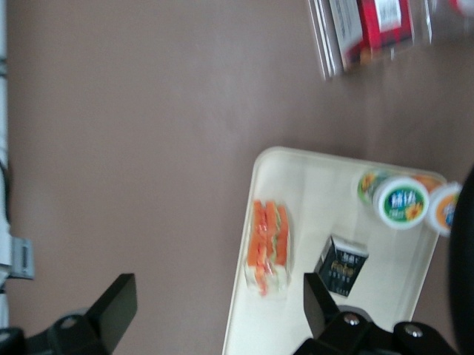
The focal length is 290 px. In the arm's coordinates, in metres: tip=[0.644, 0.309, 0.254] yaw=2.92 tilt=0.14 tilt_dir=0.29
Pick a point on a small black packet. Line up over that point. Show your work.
Small black packet: at (341, 265)
Spot straight below the gripper: (255, 180)
Error right in the image ≈ 0.118 m
Error up in the image ≈ -0.114 m
Image right, in the arm's axes = (cos(yaw), sin(yaw)) = (cos(2.92), sin(2.92)) = (-0.976, 0.220)
Image up, in the arm's axes = (-sin(yaw), cos(yaw)) = (-0.220, -0.976)
Move = error right · image right + error up · image up = 0.118 · (-0.976, 0.220) + (-0.114) · (-0.220, -0.976) = (-0.090, 0.137) m
New position = tip + move = (0.644, 0.309) + (-0.090, 0.137) = (0.554, 0.446) m
Length of the move = √((-0.090)² + 0.137²) = 0.164 m
Lined up to begin with (within 0.02 m)? 0.164 ≥ 0.02, so no
